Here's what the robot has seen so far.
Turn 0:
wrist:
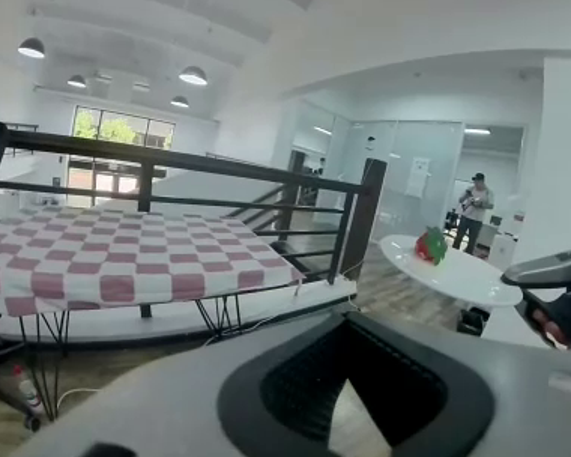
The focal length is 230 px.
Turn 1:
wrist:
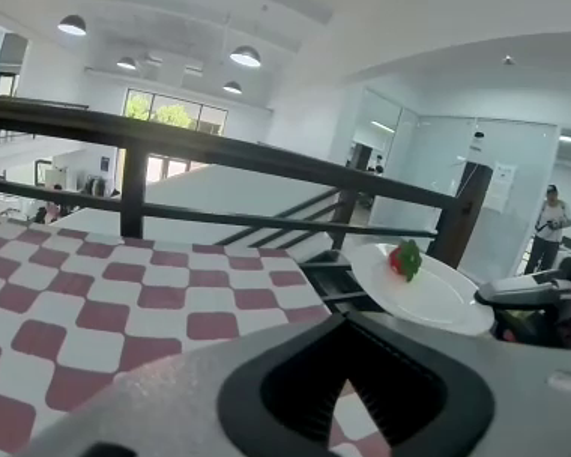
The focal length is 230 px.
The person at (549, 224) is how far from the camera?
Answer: 6.8 feet.
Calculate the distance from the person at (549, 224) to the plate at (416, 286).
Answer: 14.0 feet.
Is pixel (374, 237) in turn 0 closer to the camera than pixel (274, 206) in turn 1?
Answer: No.
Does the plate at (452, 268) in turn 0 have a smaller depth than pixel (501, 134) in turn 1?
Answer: Yes.
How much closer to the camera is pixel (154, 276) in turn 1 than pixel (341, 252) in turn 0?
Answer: 5.2 feet.
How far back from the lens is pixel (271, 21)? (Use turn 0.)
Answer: 11.4 feet.
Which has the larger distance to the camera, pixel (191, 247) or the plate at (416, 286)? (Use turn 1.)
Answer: Pixel (191, 247).
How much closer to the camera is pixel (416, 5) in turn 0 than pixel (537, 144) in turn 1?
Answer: 1.4 feet.
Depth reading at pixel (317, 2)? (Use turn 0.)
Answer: 8.5 feet.
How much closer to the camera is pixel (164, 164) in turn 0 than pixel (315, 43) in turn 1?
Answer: 8.2 feet.
